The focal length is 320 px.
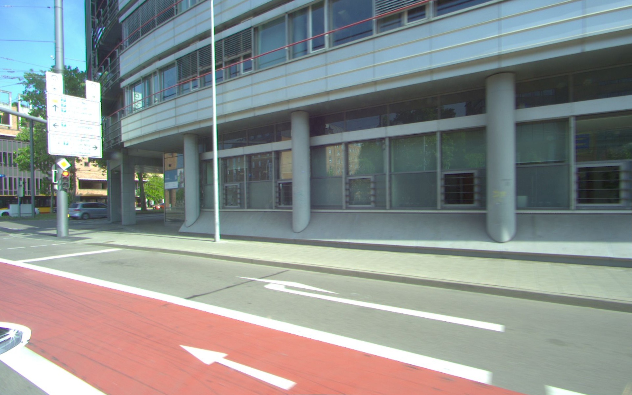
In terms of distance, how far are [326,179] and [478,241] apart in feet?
17.0

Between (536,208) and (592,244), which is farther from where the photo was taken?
(536,208)

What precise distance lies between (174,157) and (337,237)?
12.5m

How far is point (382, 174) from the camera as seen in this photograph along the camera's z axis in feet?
33.3

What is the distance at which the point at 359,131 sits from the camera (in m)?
10.3

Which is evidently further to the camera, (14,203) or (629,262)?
(14,203)

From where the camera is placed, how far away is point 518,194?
329 inches

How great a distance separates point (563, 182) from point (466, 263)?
3218mm

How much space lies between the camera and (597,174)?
11306 mm

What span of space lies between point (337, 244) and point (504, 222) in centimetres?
451

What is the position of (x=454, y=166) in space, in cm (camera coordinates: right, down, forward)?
(397, -102, 929)

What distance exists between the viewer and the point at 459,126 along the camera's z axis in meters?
8.82

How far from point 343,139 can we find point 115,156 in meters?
20.3

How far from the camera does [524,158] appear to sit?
8.44 meters

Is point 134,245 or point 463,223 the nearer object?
point 463,223

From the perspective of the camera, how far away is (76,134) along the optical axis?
54.3 ft

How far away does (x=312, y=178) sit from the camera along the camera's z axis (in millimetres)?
11563

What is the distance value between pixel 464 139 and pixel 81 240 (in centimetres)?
1550

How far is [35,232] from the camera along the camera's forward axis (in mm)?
18667

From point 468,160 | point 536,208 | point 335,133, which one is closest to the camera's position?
point 536,208

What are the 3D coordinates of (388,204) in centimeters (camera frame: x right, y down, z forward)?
(221, 4, 991)

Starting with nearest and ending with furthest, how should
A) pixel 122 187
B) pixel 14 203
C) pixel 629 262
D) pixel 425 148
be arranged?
pixel 629 262 → pixel 425 148 → pixel 122 187 → pixel 14 203

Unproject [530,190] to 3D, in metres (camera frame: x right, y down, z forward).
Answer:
(5.42, -0.33, 8.20)
